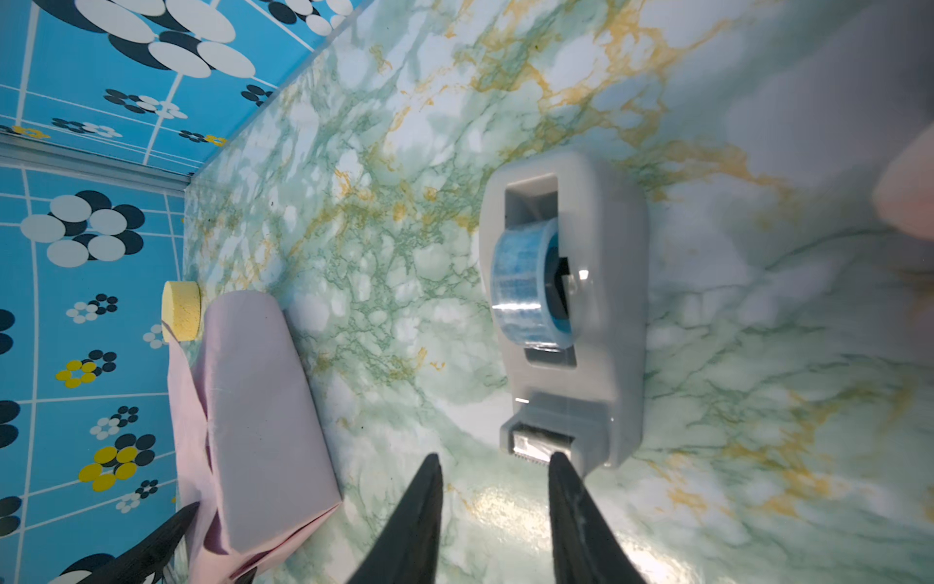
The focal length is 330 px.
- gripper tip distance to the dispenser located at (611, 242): 8 cm
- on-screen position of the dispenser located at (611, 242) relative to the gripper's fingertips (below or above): above
